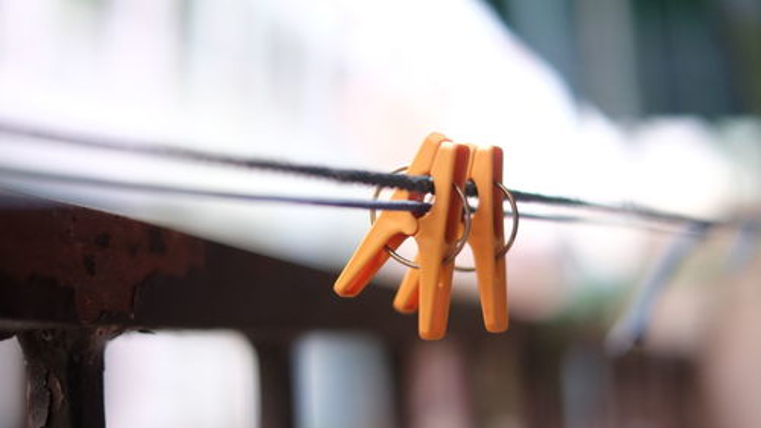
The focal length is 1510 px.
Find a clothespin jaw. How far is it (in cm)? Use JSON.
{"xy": [440, 239], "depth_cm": 44.5}
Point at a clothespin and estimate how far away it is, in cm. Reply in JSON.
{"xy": [423, 233], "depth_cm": 44.8}
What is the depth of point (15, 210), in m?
0.392
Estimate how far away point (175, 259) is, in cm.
46.4
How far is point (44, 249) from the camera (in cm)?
40.4
